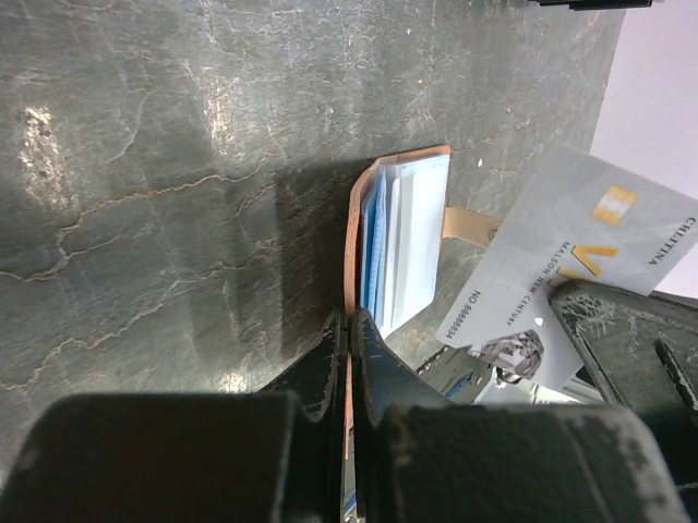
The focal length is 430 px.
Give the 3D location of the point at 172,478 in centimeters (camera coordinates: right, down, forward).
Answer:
(-1.3, 1.5, 3.0)

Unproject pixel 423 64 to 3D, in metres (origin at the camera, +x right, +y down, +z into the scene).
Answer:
(0.034, -0.100, 0.215)

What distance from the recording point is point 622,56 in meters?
0.631

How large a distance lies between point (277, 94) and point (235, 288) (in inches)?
2.75

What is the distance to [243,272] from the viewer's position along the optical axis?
15.6 centimetres

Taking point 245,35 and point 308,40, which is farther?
point 308,40

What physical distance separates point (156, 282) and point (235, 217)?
0.110 feet

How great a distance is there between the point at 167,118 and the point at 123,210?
2.8 cm

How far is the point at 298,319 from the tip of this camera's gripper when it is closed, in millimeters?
47

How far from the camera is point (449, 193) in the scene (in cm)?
28.2

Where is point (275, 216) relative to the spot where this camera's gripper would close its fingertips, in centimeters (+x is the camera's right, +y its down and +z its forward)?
(-2.8, -3.7, 1.2)

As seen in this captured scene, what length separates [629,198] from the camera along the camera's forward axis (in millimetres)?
127

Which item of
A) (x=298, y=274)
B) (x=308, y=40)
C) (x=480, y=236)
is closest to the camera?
(x=308, y=40)

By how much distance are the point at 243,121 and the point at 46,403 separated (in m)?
0.099

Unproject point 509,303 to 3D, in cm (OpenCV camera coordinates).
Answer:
(5.8, 1.5, 16.0)

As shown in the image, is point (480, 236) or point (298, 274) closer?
point (298, 274)

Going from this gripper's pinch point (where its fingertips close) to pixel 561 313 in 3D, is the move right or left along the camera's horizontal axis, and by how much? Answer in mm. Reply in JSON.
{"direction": "right", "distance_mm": 73}

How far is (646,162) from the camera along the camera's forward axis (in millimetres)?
652

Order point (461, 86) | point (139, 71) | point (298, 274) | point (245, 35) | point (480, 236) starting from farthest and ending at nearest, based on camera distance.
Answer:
1. point (480, 236)
2. point (461, 86)
3. point (298, 274)
4. point (245, 35)
5. point (139, 71)

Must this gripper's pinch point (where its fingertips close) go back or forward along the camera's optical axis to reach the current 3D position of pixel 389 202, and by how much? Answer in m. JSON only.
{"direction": "forward", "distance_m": 0.055}

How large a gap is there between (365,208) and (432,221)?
66 millimetres

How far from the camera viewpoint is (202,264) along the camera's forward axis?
141 millimetres

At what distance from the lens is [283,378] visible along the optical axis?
8.7 cm

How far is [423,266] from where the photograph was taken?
0.818 feet

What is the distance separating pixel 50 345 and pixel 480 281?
138mm

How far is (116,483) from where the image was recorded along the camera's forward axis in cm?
3.0
